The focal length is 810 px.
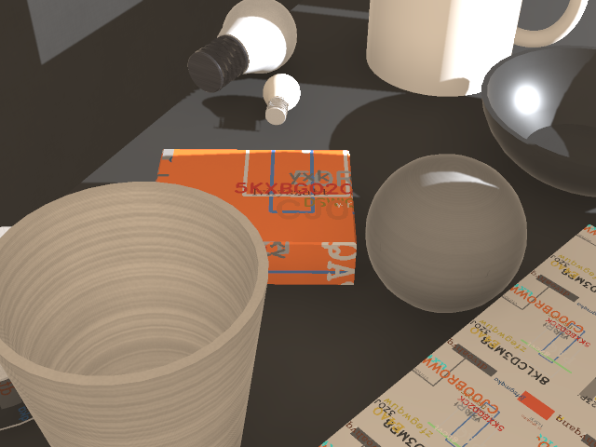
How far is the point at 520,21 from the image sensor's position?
0.56 metres

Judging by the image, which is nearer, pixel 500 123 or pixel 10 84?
pixel 500 123

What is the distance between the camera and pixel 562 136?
448mm

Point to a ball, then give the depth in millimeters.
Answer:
(446, 233), 308 millimeters

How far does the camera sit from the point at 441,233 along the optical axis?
0.31 meters

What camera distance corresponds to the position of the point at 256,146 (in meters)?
0.45

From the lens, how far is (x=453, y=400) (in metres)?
0.28

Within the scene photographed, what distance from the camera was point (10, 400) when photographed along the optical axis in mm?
291

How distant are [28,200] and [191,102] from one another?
47.3 centimetres

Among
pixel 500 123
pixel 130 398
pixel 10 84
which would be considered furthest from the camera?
pixel 10 84

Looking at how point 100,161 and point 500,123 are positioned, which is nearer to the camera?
point 500,123

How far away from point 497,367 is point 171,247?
12.4 centimetres

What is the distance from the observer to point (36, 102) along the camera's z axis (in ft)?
2.79

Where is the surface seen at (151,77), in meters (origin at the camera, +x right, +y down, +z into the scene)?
(-0.186, -0.184, 1.023)

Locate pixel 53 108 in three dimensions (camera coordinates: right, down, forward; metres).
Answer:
(-0.265, -0.125, 0.877)

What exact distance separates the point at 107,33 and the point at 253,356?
29.46 inches

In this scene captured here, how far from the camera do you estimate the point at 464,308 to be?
0.33m

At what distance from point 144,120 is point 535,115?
0.68 meters
